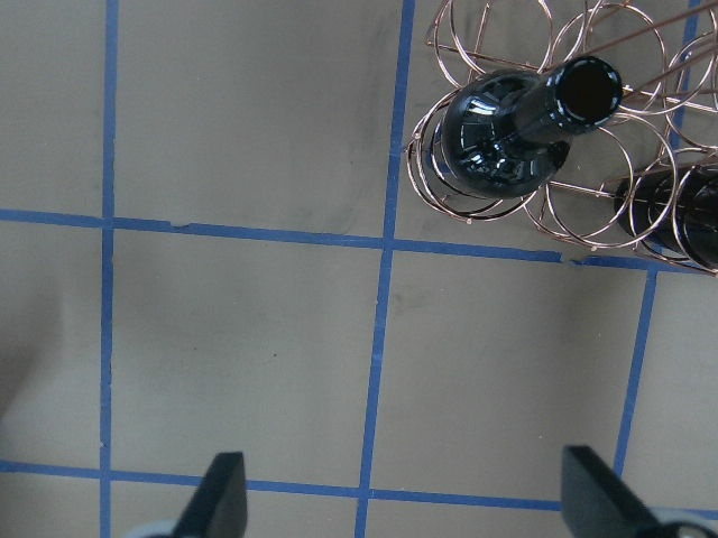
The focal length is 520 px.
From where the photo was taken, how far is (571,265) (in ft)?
1.505

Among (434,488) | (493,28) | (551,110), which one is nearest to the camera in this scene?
(551,110)

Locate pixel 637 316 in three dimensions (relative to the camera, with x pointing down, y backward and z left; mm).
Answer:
(46, -467, -245)

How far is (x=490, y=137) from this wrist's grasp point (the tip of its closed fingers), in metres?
0.175

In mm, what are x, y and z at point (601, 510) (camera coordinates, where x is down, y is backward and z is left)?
(58, -121, -55)

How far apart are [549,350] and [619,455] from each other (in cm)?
12.7

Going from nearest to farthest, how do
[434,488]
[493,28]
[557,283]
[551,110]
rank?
[551,110]
[493,28]
[557,283]
[434,488]

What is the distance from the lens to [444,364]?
47.3 centimetres

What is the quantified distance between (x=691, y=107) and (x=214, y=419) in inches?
19.81

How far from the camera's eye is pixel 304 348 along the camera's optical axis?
1.542ft

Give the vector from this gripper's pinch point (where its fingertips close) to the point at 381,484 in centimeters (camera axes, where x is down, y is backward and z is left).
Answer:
(14.8, -33.2, -0.5)

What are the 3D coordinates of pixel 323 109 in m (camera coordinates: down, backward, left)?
(-0.132, -0.438, 0.035)

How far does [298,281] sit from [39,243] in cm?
23.0

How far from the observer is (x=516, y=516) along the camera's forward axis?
1.631 ft

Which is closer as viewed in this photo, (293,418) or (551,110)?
(551,110)

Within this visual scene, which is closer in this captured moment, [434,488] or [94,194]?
[94,194]

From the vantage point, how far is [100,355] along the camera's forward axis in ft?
1.543

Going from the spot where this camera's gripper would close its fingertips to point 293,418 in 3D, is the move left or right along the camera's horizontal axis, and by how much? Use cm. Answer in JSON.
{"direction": "left", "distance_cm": 7.8}

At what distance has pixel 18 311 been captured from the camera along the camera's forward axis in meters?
0.464

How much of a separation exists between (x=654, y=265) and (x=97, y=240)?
0.492 meters

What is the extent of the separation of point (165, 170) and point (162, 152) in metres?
0.015

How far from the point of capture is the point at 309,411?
1.573 feet

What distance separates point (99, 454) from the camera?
48.5 centimetres

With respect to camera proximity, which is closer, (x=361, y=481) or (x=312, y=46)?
(x=312, y=46)

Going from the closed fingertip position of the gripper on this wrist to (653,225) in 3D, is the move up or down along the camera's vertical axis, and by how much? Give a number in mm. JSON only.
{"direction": "up", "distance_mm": 88}

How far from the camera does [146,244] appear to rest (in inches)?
17.91

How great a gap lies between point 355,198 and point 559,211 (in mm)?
178
